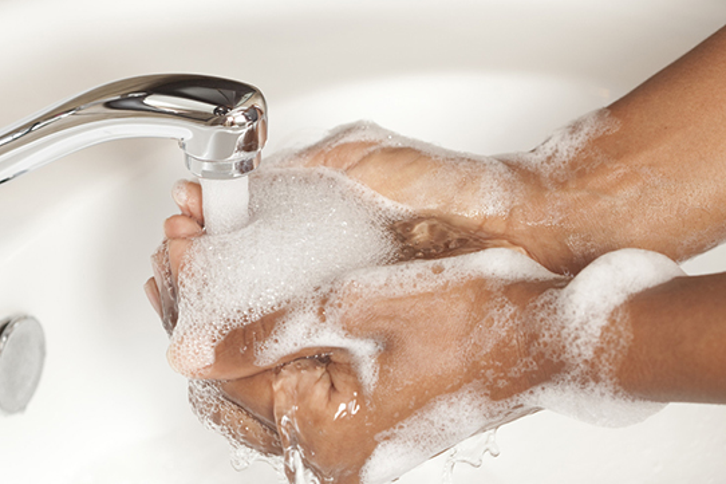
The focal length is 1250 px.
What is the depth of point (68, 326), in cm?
55.7
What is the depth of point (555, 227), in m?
0.547
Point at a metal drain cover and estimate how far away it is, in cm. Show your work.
Position in the image: (12, 364)
Opposite edges: (0, 410), (24, 315)
Size in the image = √((24 − 0)² + (410 − 315)²) = 98 px
Actual size ≈ 4.1 cm
Distance = focal length × actual size ÷ size in the image = 1250 × 4.1 ÷ 98 = 52.3 cm
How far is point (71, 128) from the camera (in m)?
0.376
